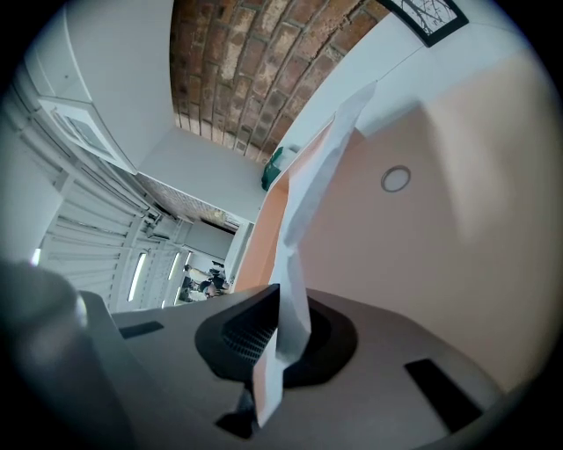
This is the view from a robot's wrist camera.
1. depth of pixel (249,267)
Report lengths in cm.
About 22.7 cm
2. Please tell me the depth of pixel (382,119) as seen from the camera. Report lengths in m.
About 0.130 m
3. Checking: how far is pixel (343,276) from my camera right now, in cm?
About 10.9 cm
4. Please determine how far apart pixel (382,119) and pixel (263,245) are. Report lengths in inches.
About 10.9 in
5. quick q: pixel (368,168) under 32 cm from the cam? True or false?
True
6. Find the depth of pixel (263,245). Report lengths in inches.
About 9.6 in
